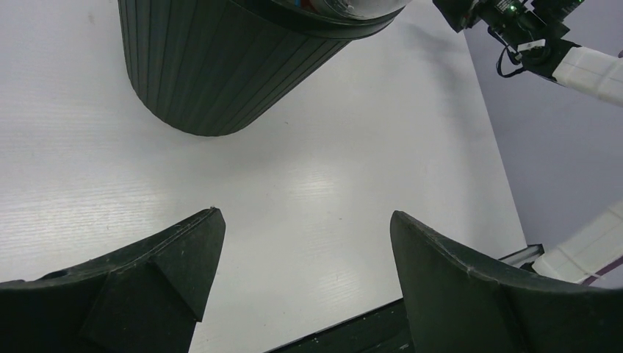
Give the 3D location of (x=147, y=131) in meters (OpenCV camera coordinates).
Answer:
(-0.202, -0.059, 0.380)

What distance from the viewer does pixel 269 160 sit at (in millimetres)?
455

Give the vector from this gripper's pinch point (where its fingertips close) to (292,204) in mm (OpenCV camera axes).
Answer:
(-28, 19, 308)

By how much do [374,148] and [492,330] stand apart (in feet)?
1.70

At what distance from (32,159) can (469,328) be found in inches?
16.05

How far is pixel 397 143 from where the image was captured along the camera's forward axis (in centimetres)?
60.1

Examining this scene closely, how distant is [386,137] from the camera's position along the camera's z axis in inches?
23.19

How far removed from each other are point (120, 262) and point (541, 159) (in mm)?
919

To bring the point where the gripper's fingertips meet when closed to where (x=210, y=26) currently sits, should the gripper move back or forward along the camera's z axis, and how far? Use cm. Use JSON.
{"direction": "forward", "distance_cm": 5.7}

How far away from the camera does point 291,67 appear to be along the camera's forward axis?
0.813 ft

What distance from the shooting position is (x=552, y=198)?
76.1 centimetres

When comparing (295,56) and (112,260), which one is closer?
(112,260)

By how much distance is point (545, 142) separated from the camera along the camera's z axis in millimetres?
762

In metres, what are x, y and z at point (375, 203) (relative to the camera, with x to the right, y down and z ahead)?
(0.101, 0.039, 0.539)

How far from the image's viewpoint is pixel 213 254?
0.445 ft

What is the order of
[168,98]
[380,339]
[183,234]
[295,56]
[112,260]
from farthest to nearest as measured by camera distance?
[380,339] → [168,98] → [295,56] → [183,234] → [112,260]

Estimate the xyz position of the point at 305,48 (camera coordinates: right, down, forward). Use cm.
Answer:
(-0.7, -9.0, 21.9)

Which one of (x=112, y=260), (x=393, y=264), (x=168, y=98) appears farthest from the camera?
(x=393, y=264)

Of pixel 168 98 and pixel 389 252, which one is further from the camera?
pixel 389 252

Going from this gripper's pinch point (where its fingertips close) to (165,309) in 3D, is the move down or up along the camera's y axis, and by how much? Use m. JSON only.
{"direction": "down", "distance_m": 0.022}

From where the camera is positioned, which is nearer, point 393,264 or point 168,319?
point 168,319

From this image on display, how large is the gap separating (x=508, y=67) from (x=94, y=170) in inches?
35.72

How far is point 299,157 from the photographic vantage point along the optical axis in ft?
1.58

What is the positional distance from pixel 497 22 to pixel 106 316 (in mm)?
690

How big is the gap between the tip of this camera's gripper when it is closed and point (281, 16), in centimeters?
11.6

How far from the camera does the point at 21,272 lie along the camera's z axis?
295mm

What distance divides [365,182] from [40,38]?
459mm
